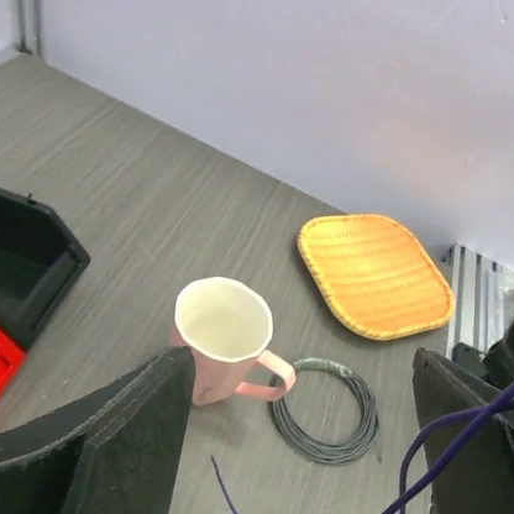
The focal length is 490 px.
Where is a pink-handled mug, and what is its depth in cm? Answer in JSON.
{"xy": [221, 318], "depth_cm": 43.7}
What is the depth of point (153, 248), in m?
0.56
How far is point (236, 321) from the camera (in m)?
0.44
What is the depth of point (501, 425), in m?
0.08
